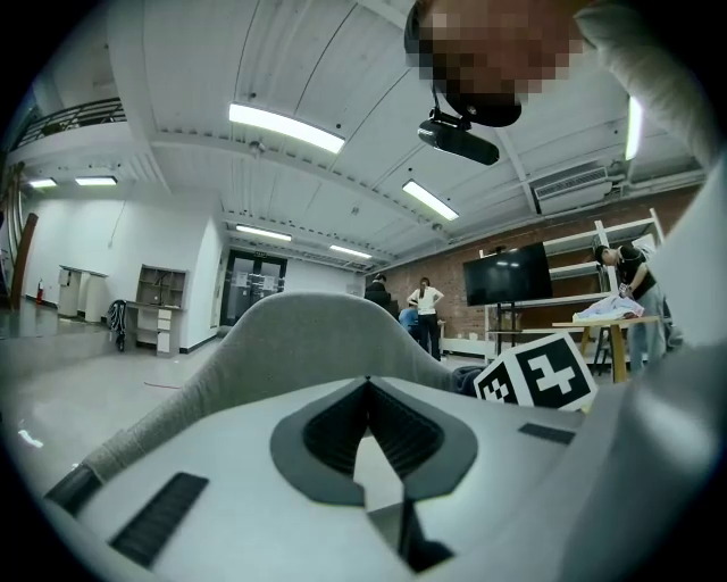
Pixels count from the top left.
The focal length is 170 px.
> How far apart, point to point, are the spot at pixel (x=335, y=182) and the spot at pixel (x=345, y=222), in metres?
1.44
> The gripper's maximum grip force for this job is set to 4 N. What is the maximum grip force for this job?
The maximum grip force is set to 4 N.
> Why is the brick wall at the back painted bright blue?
It's reddish-brown, not blue
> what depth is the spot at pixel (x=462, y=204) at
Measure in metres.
2.73
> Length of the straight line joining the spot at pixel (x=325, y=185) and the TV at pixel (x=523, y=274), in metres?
3.26
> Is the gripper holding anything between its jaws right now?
No, nothing visible
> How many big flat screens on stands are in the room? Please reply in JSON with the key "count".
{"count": 1}
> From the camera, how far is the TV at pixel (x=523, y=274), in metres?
1.83
